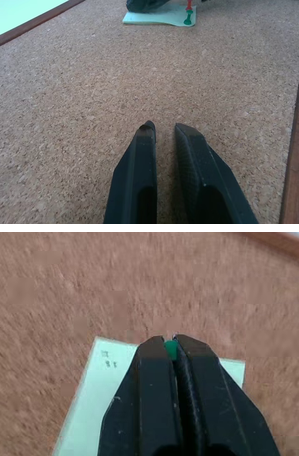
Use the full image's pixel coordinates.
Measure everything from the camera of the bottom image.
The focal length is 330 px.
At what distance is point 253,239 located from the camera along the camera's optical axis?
0.168 m

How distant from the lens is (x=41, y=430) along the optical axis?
0.104m

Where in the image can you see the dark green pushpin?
(170, 349)

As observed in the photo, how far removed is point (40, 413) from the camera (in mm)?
107

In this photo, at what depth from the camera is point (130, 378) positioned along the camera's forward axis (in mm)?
78

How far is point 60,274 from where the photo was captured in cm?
14.1

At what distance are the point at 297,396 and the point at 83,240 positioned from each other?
115 millimetres

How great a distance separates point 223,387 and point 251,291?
0.088 meters

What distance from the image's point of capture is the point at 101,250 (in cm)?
15.2

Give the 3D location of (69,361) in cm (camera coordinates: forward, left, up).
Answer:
(11.8, 2.9, -0.6)

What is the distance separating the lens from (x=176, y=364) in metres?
0.085

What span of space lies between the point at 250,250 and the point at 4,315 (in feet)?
0.393

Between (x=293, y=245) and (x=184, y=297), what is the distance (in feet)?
0.233

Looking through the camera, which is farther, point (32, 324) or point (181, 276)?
point (181, 276)

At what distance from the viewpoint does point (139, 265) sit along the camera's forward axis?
0.149 meters

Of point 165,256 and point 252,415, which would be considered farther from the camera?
point 165,256

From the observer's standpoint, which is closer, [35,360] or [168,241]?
[35,360]

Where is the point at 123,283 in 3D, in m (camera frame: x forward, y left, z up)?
(0.142, 0.012, 0.027)
